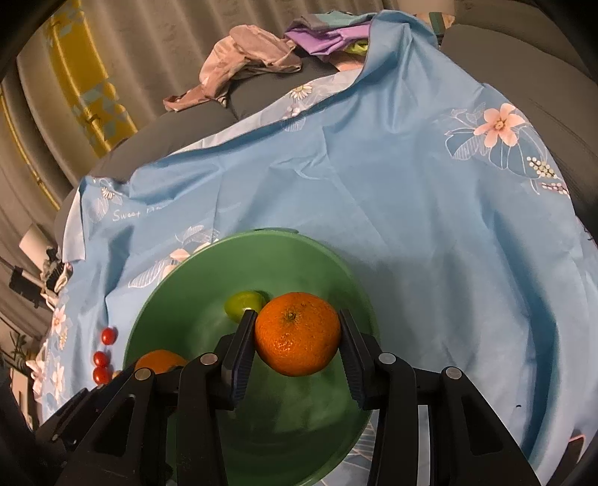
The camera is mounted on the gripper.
**Question:** I'd like the distance from the camera to the point at (287,105). Give it in centimetres.
**Answer:** Around 41.9 centimetres

**Question:** What's the distance from my viewpoint to the point at (421,248), in centimetres?
**Answer:** Around 22.3 centimetres

**Question:** Depth difference? the point at (115,222) vs. the point at (443,323). Give it in centimetres.
**Answer:** Around 30.7 centimetres

**Question:** Is it the point at (366,299) or the point at (359,337) that's farther from the camera?
**Answer:** The point at (366,299)

**Question:** Let me know the depth of the point at (364,307). Give it in centimetres.
**Answer:** Around 12.7 centimetres

